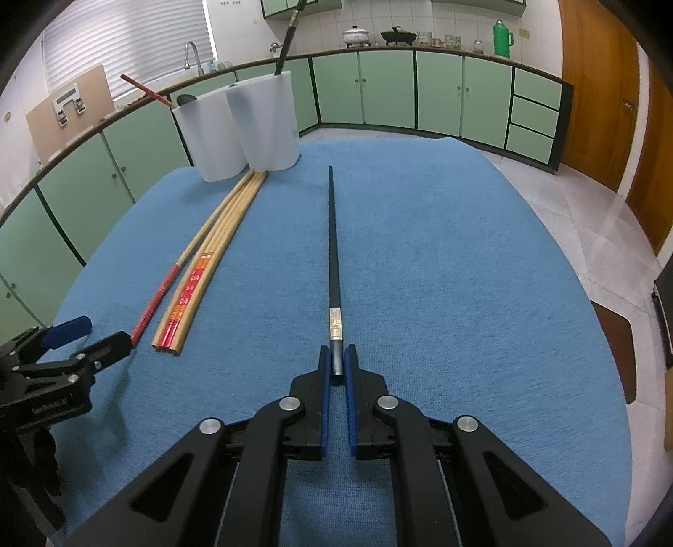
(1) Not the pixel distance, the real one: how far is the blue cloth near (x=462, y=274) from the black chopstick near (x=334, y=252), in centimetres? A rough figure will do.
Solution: About 9 cm
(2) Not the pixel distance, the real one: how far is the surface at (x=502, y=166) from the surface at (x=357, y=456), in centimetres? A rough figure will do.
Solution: About 195 cm
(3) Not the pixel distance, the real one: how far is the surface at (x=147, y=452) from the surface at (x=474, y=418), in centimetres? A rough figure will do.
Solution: About 17 cm
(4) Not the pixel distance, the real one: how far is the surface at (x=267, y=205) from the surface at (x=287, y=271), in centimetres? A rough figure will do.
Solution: About 10 cm
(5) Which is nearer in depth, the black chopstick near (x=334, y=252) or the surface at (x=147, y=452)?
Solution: The surface at (x=147, y=452)
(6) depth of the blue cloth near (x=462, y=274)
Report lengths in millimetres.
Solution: About 156 mm
